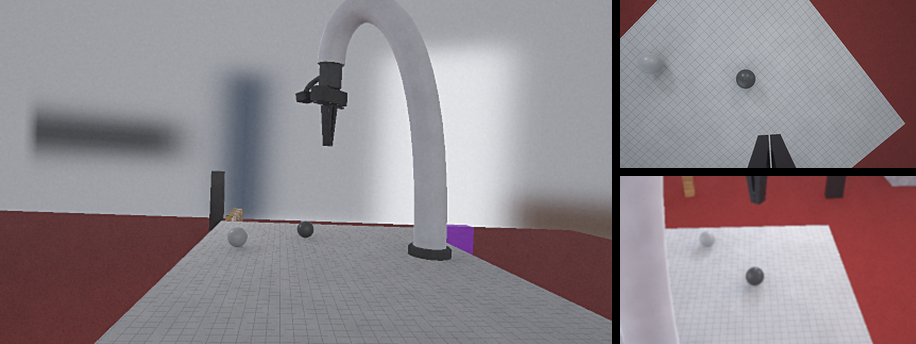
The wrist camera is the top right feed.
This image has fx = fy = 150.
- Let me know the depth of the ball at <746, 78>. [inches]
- Around 12.0 in
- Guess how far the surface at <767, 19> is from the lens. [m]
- Around 0.329 m
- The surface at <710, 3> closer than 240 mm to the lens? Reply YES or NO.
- NO
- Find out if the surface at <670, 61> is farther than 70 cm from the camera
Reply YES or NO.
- NO
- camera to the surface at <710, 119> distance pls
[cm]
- Around 35.7 cm
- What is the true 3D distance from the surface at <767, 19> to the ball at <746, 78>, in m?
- Around 0.142 m
